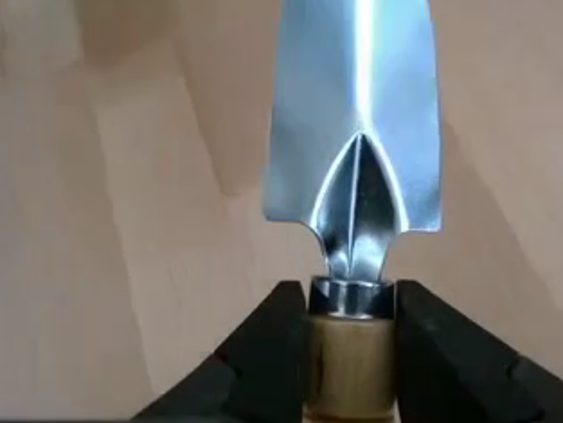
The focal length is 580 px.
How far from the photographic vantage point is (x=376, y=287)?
0.318 ft

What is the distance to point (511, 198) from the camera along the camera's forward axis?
0.210m

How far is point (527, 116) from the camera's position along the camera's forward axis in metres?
0.223

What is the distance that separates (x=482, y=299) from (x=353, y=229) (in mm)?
116

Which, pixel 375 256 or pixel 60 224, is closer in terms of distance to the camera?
pixel 375 256

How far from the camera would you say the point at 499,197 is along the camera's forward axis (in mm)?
212

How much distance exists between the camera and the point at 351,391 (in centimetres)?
9.2

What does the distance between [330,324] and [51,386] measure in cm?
17.3

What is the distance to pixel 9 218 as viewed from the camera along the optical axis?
0.884ft

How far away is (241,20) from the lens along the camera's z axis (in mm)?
285

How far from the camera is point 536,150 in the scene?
0.216m

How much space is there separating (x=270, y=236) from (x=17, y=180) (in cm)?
13.3

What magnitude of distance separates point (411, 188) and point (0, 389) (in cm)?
20.2

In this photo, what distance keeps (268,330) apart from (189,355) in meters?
0.144

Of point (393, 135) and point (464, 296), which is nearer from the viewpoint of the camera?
point (393, 135)

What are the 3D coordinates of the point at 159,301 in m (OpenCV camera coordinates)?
(-0.048, 0.035, 0.231)

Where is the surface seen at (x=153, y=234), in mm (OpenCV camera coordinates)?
(-53, 10, 245)

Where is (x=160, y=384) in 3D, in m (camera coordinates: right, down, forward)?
(-0.044, 0.064, 0.216)

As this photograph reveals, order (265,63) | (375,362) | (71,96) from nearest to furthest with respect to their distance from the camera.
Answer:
(375,362), (265,63), (71,96)

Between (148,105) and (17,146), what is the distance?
0.232 ft

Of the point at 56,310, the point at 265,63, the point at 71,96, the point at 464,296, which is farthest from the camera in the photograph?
the point at 71,96

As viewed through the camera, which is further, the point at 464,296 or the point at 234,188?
the point at 234,188

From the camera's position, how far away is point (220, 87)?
27.0 cm
